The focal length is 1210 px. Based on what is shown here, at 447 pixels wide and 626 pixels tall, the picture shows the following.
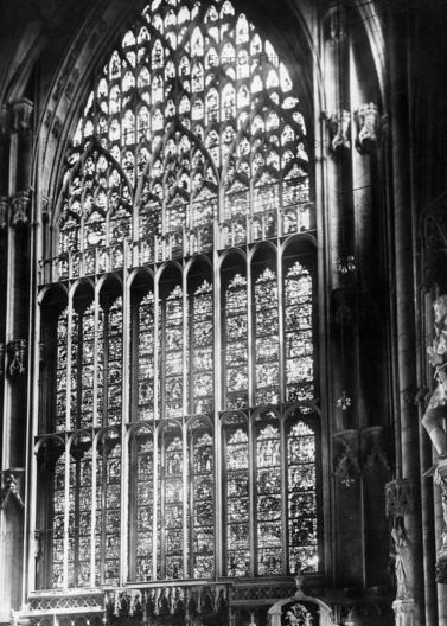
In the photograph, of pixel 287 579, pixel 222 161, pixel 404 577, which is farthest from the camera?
pixel 222 161

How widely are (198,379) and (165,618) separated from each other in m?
4.79

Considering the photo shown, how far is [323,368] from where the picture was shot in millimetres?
22676

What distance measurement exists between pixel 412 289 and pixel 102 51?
1284cm

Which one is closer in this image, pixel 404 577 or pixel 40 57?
pixel 404 577

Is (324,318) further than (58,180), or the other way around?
(58,180)

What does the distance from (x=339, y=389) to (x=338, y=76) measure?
645 cm

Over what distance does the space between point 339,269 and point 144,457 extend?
5.53 metres

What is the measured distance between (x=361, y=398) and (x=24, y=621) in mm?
7992

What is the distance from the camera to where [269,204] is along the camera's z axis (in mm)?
25147

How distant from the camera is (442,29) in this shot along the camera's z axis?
1464cm

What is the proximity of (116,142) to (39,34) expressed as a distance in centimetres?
309

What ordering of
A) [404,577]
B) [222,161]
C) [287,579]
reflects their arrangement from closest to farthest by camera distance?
[404,577] → [287,579] → [222,161]

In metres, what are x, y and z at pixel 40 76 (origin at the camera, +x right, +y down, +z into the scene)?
(-4.13, -5.35, 27.45)

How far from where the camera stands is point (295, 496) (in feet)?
74.7

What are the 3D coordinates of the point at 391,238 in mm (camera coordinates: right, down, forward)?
(3025, -1331, 21882)

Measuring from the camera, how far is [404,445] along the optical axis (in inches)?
695

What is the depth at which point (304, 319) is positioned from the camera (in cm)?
2391

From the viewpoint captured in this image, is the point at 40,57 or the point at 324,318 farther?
the point at 40,57

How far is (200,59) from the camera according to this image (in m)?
26.9

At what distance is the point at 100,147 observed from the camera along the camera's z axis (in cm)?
2727

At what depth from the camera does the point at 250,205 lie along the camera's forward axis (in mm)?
25171

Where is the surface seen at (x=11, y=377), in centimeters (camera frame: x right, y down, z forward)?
(-446, 136, 2539)
